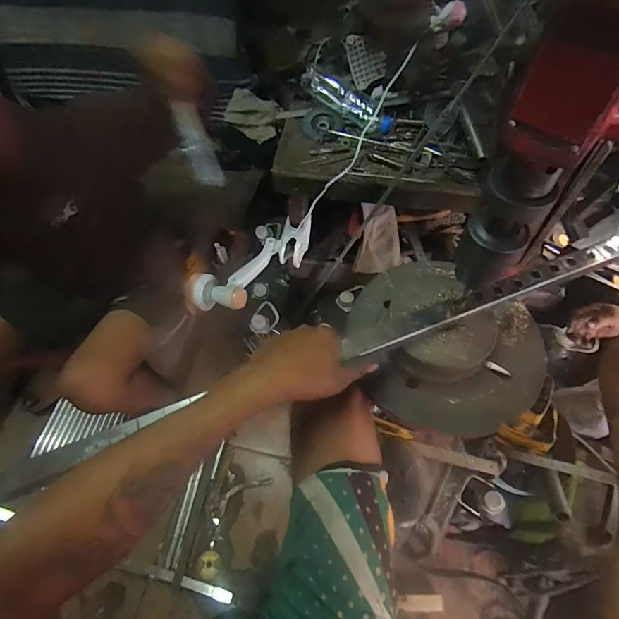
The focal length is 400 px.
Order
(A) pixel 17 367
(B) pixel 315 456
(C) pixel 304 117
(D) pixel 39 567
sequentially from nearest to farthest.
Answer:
1. (D) pixel 39 567
2. (B) pixel 315 456
3. (C) pixel 304 117
4. (A) pixel 17 367

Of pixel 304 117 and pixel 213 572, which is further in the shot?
pixel 213 572

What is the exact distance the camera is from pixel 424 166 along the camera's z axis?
0.870 meters

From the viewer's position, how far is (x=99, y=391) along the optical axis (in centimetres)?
93.8

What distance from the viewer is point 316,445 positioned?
454 millimetres

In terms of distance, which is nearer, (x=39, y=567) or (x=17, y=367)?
(x=39, y=567)

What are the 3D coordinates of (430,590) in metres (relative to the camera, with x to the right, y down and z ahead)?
(0.341, 0.792, 1.134)

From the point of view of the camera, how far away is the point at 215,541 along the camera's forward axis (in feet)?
3.917

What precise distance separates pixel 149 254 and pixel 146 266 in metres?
0.040

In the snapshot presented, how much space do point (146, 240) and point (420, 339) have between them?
92.9 cm

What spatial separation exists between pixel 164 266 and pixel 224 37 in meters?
0.795

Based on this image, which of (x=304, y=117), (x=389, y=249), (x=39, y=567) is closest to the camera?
(x=39, y=567)

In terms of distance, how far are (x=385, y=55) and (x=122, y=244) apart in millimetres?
805

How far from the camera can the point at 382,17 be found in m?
0.868

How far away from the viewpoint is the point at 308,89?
38.51 inches

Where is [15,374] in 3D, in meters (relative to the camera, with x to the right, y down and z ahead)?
(-0.933, 0.207, 1.276)

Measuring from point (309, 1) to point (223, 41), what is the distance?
0.407 metres

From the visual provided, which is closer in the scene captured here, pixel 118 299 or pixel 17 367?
pixel 118 299

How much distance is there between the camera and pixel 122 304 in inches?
44.93

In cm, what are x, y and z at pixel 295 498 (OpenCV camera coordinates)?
(-1.6, 21.5, 45.8)

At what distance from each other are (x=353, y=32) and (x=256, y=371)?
0.882 m

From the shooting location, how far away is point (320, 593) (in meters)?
0.398

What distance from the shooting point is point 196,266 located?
4.310 ft
